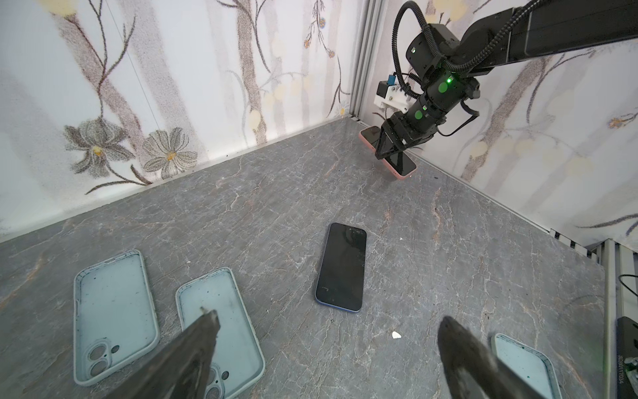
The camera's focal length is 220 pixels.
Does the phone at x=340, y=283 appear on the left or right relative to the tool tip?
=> right
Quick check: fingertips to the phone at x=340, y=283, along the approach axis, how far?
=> 18.8cm
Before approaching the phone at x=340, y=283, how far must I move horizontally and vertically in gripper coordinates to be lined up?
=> 2.4cm to the right; 17.6cm down
